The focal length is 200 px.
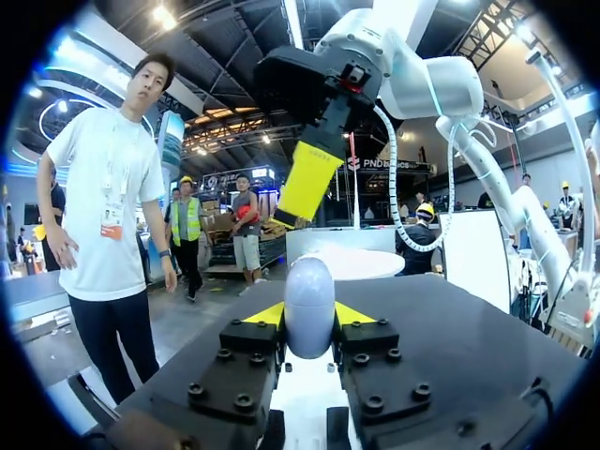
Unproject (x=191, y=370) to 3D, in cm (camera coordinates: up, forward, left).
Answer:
(-21.1, 19.8, 17.4)

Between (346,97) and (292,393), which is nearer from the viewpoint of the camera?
(346,97)

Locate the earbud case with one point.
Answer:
(309,300)

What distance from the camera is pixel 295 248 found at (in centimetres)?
145.2

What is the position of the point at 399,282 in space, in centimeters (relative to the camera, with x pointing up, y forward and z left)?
(-17.9, 59.5, -30.4)

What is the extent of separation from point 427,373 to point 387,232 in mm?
1349

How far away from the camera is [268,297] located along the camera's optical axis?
539 millimetres

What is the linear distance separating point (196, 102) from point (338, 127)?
421.3 cm

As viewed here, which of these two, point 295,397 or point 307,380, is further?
point 307,380

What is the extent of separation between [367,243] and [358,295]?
955mm

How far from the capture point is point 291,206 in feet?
0.405

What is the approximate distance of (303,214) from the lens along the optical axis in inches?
4.91

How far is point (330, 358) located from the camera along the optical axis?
25.2cm

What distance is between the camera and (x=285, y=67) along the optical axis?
12.0 cm

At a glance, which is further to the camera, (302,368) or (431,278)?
(431,278)

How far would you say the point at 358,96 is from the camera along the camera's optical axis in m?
0.126

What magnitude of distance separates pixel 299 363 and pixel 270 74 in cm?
34.9

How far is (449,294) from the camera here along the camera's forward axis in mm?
429
